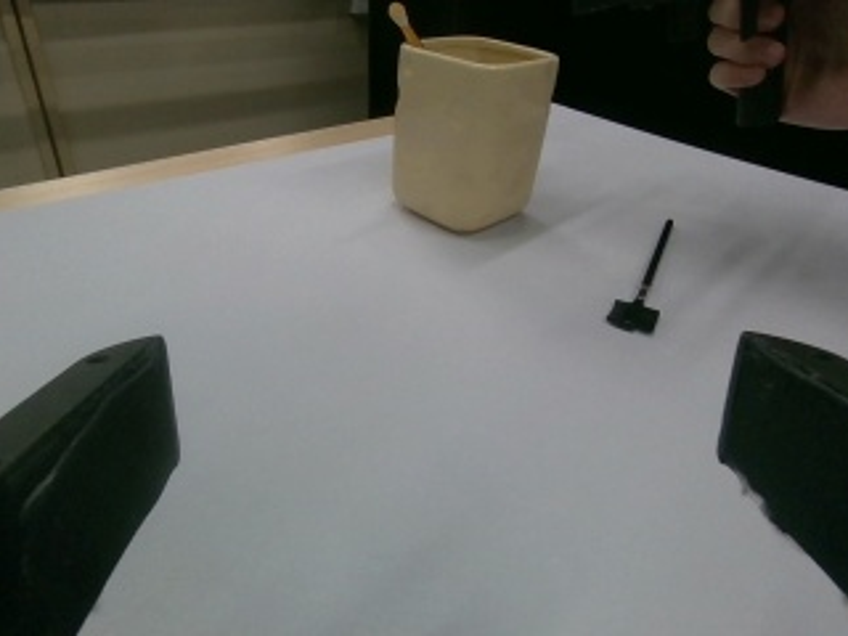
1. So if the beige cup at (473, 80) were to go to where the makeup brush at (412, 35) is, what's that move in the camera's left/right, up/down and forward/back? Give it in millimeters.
34 mm to the left; 42 mm up; 32 mm forward
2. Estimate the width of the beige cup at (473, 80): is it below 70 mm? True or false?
false
